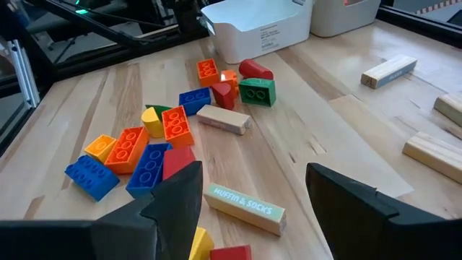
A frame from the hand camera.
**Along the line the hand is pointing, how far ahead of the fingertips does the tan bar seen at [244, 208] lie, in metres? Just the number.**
0.067

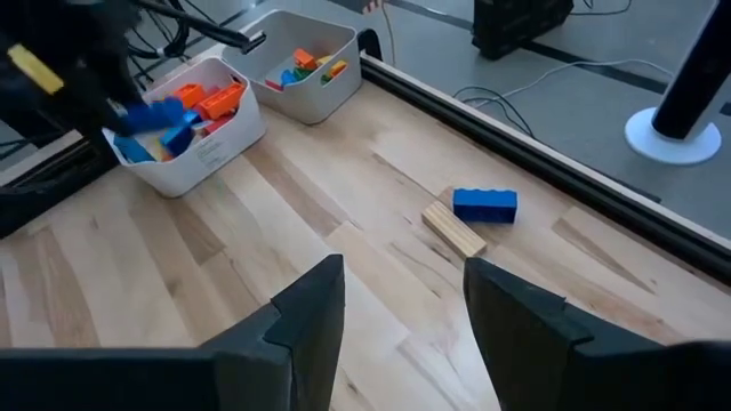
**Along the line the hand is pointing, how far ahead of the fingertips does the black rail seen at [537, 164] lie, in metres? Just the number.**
0.308

